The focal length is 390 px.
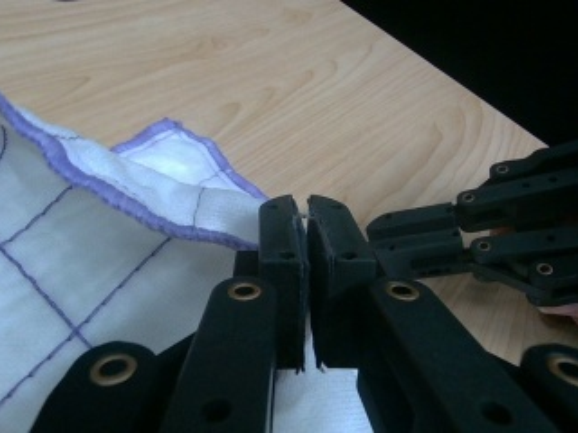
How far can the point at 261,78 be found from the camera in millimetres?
279

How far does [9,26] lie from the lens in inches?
8.96

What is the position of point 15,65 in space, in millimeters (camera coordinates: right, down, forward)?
(-155, -86, 209)

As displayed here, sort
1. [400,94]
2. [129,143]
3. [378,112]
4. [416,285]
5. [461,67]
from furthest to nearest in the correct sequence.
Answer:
[461,67], [400,94], [378,112], [129,143], [416,285]

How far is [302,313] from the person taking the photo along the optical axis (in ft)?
0.267

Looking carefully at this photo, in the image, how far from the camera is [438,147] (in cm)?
30.1

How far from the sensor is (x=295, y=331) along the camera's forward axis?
0.263 feet

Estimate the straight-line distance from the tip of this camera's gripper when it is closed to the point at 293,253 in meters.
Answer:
0.030

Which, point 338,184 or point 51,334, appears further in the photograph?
point 338,184

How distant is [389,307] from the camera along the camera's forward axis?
6.9 cm

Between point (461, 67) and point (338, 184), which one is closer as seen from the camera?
point (338, 184)

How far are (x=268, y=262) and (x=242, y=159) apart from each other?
0.502 ft

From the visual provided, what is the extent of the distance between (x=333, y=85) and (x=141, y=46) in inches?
5.60

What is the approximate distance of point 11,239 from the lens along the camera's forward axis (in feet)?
0.490

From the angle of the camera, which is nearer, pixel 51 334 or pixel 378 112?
pixel 51 334

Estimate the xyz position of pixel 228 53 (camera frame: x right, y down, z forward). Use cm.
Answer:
(-4.5, -12.1, 28.5)

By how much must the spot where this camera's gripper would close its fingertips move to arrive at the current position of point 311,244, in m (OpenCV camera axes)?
(0.003, 0.000, -0.016)

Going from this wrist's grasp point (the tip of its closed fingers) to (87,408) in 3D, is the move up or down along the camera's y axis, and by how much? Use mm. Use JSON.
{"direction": "down", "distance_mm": 18}

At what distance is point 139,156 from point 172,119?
41 millimetres

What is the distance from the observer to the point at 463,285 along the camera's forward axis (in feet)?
0.727

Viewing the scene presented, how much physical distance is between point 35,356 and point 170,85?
178mm

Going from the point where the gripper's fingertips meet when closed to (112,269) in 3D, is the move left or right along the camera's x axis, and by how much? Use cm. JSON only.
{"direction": "left", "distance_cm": 7.4}

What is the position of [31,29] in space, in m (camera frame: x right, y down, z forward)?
(-0.161, -0.117, 0.232)

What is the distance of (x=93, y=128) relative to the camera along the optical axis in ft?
0.661

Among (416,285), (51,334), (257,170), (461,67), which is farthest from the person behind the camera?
(461,67)

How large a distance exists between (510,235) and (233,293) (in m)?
0.137

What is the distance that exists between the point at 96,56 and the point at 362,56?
219 mm
